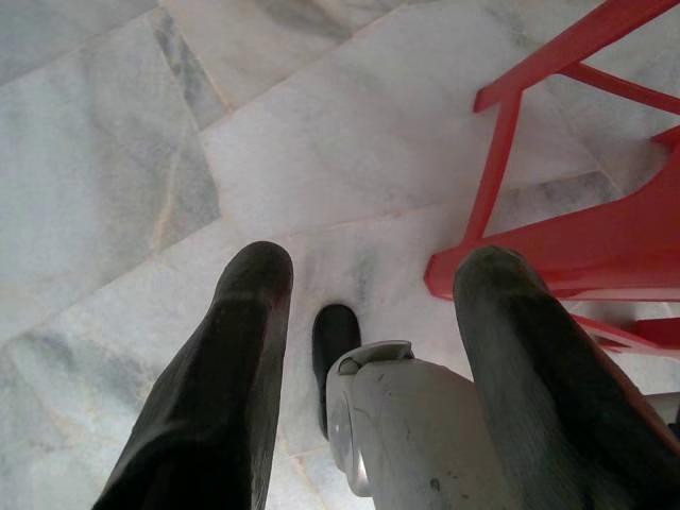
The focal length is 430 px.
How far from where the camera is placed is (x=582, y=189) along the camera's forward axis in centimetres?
68.0

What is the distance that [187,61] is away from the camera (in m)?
0.66

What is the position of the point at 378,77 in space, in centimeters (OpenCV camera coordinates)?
(5.6, -27.5, 67.5)

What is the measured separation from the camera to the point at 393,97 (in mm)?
674

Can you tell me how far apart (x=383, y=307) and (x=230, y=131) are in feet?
1.15

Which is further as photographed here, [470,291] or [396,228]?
[396,228]

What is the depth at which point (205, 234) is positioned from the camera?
64.2 cm

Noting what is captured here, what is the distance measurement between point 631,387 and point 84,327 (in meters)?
0.71

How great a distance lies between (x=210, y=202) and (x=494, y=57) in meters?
0.50

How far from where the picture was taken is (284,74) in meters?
0.66

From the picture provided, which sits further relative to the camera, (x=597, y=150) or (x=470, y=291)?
(x=597, y=150)

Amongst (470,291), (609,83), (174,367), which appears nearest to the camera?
(174,367)

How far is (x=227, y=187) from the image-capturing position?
648 millimetres

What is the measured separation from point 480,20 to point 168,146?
20.85 inches

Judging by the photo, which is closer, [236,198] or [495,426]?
[495,426]

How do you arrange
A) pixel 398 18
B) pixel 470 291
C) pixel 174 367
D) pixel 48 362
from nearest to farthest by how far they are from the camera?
pixel 174 367 → pixel 470 291 → pixel 48 362 → pixel 398 18

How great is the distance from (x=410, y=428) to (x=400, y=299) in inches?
18.82

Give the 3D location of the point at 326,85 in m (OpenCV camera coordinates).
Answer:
(-0.024, -0.259, 0.668)

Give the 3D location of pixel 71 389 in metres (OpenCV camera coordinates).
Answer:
(-0.392, 0.198, 0.624)

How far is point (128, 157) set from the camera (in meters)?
0.65

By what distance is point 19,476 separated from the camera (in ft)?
2.02

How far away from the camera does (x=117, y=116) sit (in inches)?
25.51

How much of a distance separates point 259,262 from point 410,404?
0.444 feet
